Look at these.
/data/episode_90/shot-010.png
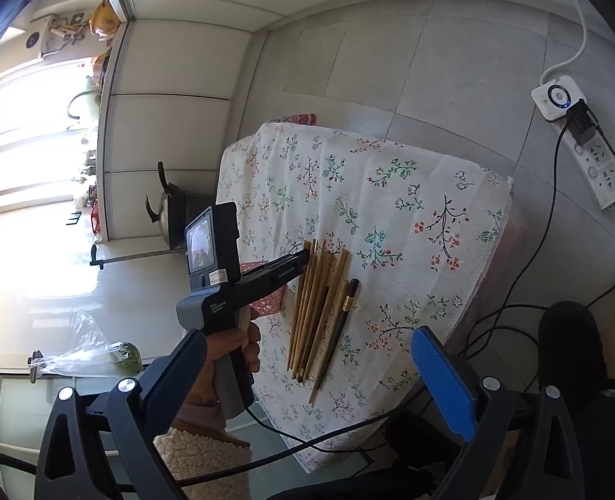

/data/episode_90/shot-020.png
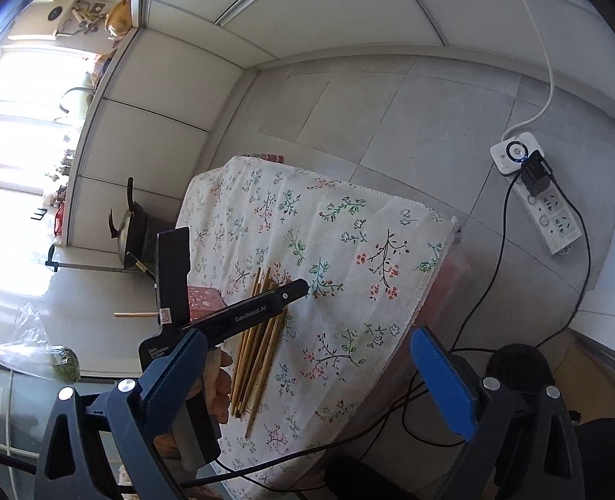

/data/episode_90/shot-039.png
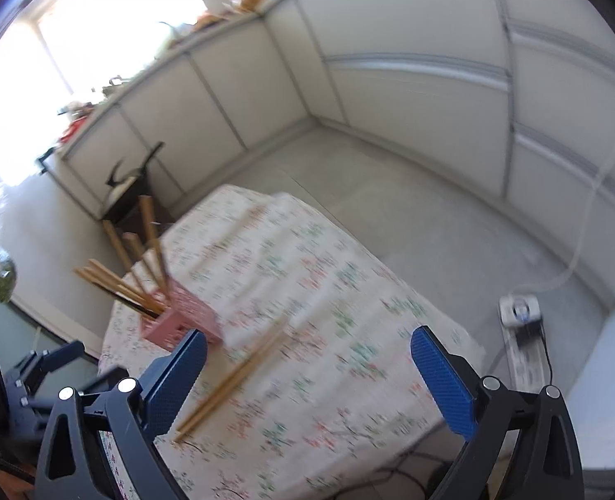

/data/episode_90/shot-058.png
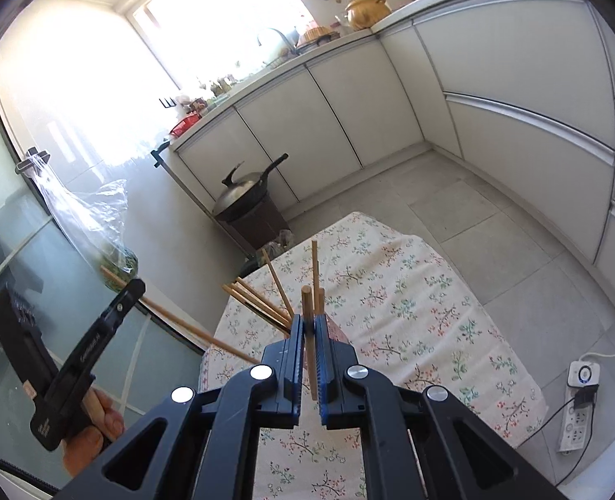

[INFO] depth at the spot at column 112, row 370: 0.367 meters
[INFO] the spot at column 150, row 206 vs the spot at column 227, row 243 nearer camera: The spot at column 150, row 206
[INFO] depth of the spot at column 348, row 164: 1.307 meters
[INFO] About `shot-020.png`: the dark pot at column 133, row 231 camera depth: 0.925 meters
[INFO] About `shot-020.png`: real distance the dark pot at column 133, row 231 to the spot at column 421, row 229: 1.128 meters
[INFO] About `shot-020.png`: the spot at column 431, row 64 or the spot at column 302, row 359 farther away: The spot at column 431, row 64
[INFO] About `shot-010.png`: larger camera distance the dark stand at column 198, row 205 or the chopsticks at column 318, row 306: The dark stand
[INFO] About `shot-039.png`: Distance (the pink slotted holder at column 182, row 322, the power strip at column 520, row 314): 0.585 meters
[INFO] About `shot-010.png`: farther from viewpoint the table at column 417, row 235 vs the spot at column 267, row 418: The spot at column 267, row 418
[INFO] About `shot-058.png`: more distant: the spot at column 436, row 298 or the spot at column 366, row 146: The spot at column 366, row 146
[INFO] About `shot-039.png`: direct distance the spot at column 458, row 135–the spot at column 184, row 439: 0.818 meters
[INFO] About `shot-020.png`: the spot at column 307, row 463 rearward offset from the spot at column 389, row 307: 0.039 meters
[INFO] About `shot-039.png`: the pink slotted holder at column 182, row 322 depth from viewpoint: 0.280 meters
